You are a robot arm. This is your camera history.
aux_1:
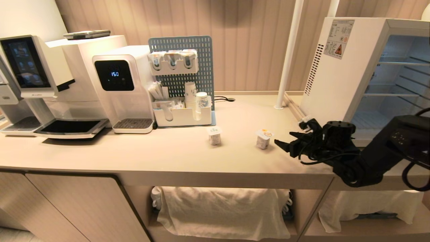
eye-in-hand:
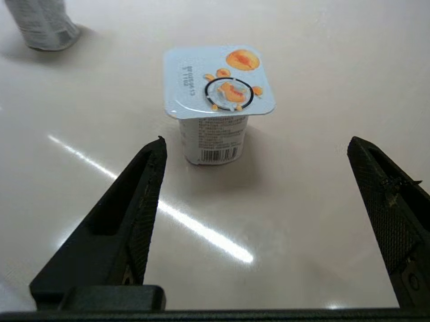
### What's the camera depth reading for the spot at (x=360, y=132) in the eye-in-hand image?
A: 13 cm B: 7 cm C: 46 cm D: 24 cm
D

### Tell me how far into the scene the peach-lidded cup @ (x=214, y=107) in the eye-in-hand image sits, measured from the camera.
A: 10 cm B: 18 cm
B

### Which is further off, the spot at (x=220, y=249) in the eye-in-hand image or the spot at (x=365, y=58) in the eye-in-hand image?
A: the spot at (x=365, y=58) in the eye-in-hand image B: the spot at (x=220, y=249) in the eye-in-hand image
A

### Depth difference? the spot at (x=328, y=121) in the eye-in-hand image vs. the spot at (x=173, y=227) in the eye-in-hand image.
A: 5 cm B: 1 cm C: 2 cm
A

